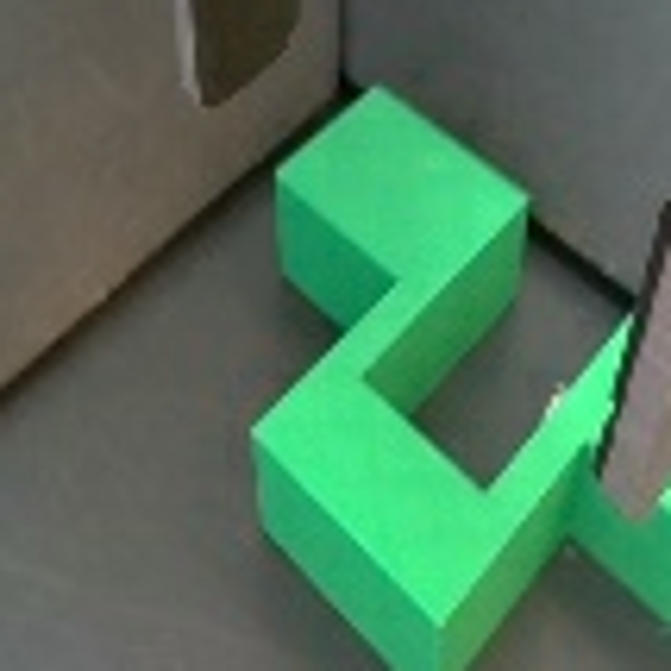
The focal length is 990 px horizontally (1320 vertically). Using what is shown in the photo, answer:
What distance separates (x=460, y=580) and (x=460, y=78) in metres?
0.155

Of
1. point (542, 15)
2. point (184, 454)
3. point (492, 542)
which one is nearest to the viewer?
point (492, 542)

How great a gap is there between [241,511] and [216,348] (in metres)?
0.047

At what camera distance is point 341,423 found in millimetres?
241

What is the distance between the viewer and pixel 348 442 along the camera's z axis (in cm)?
23.8

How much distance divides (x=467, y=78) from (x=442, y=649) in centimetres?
16.2

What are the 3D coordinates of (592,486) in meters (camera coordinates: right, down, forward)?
(0.065, 0.029, 0.244)

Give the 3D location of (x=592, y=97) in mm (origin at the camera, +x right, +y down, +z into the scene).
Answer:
(80, -55, 306)

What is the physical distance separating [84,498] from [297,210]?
0.087 m

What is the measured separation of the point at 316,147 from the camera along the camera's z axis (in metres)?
0.298

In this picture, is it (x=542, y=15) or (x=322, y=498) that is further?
(x=542, y=15)

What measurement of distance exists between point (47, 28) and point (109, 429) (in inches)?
3.56

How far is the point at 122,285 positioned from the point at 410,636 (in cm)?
13.8

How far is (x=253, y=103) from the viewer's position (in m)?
0.331

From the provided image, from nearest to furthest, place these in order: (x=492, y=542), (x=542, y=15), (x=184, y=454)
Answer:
(x=492, y=542), (x=184, y=454), (x=542, y=15)

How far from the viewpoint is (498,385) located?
287mm

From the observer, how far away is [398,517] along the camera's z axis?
0.742ft

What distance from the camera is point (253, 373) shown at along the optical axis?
291 mm

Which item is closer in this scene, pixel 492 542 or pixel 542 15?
pixel 492 542

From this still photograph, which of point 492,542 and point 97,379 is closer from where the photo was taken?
point 492,542

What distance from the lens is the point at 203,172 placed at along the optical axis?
12.61 inches

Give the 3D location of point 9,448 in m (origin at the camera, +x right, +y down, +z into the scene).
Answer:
(-0.092, 0.024, 0.278)

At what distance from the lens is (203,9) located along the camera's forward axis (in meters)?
0.167
